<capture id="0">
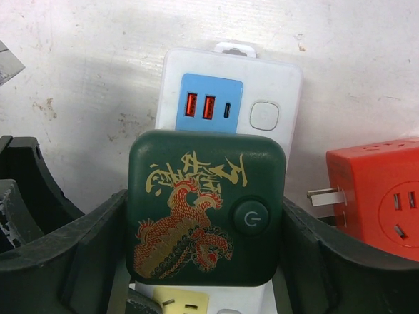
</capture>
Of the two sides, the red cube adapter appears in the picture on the right.
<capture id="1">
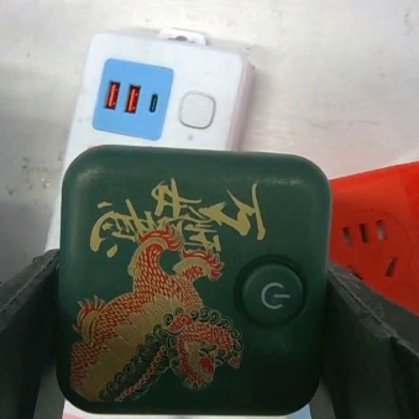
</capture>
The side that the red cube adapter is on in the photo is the right.
